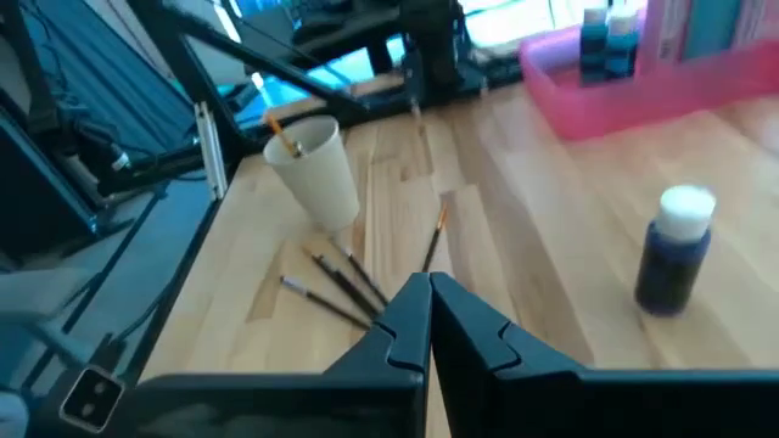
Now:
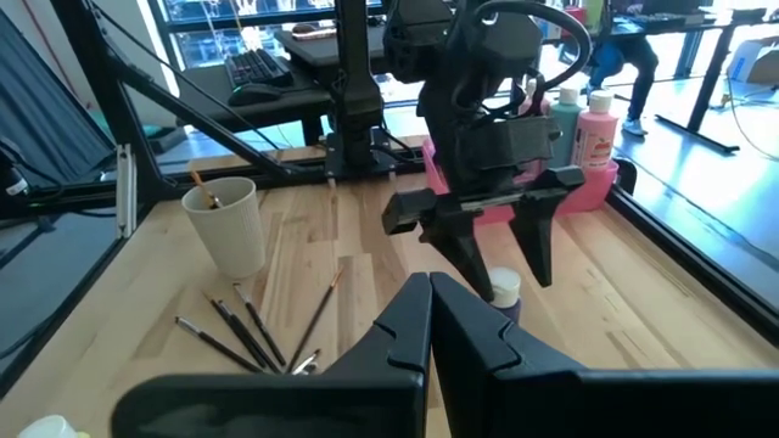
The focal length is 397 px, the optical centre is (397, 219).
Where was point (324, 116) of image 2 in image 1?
[394, 36]
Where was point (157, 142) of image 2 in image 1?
[234, 101]
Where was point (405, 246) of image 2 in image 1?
[516, 172]
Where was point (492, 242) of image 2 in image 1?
[629, 154]
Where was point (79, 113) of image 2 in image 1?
[163, 84]
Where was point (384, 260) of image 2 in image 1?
[492, 191]
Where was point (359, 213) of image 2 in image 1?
[453, 140]
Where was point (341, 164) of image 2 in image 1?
[424, 88]
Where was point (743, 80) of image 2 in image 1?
out of view
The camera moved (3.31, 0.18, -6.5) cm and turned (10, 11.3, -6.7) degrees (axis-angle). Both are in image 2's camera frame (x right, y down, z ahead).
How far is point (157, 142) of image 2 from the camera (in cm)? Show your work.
In image 1: (234, 101)
Lens distortion: small
With the camera's turn undone = (234, 101) rotated by (-10, -11.3, 6.7) degrees = (155, 141)
Parallax in x = 155 - 157 = -2 px, too small to triangulate
Estimated depth ≈ 303.7 cm
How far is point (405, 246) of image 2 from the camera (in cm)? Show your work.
In image 1: (516, 172)
Lens distortion: small
With the camera's turn undone = (516, 172) rotated by (-10, -11.3, 6.7) degrees = (435, 251)
Parallax in x = 435 - 405 = 30 px
Pixels from centre = 435 - 397 = 38 px
Depth = (focal length · move right - pixels from centre · move ahead) / parallax = (397 · 3.31 - 38 · (-6.5)) / 30 = (1314.07 - (-247)) / 30 = 1561.07 / 30 = 52.0 cm
